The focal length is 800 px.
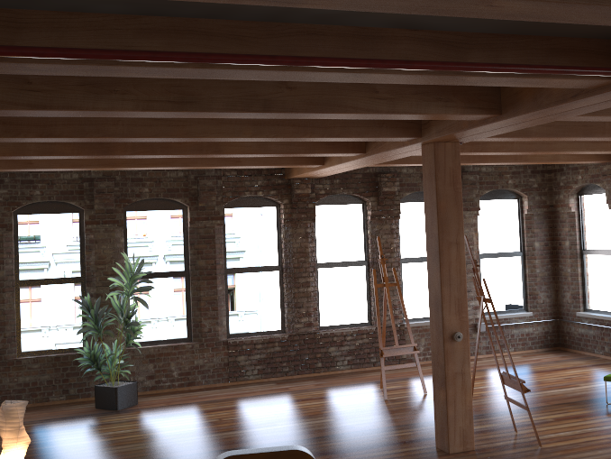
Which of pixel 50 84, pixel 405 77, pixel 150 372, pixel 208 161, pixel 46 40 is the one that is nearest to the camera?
pixel 46 40

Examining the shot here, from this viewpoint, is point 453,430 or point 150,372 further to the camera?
point 150,372

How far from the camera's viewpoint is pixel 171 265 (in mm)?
12081

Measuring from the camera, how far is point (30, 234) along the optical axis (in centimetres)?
1148

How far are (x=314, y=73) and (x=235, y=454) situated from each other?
2711mm

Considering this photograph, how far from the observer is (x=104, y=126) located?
22.7 feet

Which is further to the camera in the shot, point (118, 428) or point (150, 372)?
point (150, 372)

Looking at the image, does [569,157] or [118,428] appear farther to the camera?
[569,157]

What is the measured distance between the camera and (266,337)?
485 inches

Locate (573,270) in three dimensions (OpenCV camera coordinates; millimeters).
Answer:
(4590, 710, 13546)

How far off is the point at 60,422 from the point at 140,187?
346 cm

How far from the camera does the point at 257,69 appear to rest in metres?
4.31

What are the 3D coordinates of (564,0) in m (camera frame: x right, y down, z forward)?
(1.06, -0.93, 3.19)

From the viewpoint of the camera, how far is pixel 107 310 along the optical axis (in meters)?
10.8

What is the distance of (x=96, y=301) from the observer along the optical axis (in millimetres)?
10727

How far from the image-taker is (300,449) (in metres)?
5.62

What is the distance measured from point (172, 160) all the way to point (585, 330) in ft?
24.8

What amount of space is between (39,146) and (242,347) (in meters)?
5.14

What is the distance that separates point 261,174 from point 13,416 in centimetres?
692

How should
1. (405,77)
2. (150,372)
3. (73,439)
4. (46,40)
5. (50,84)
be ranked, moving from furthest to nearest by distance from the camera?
(150,372) → (73,439) → (50,84) → (405,77) → (46,40)

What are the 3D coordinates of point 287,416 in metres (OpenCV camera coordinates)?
(-0.22, 2.28, 9.89)

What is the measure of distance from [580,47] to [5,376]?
9.11m

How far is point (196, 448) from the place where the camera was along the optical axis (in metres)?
8.60
